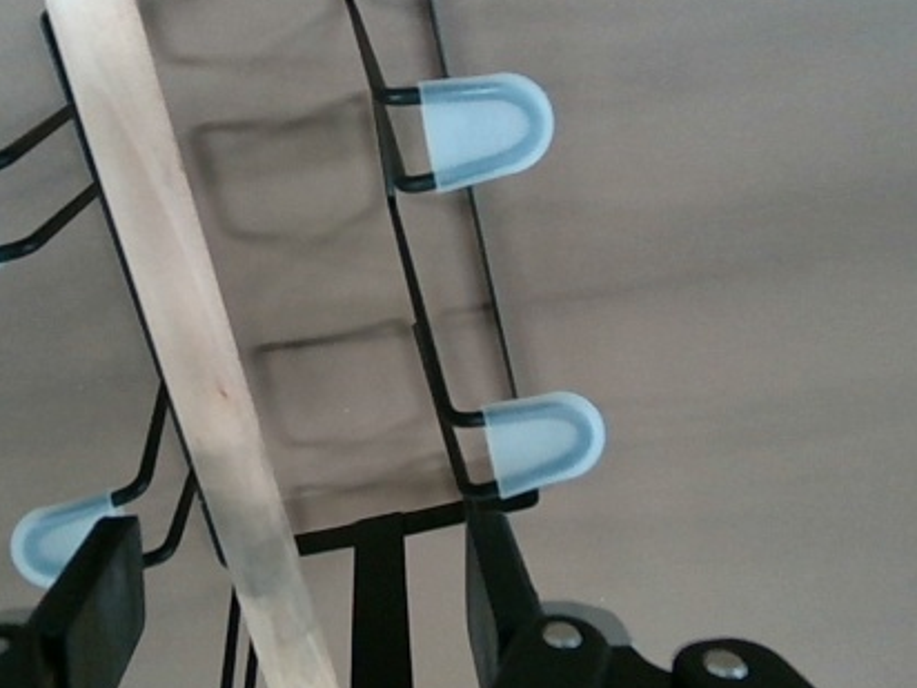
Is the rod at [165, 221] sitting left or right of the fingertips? Left
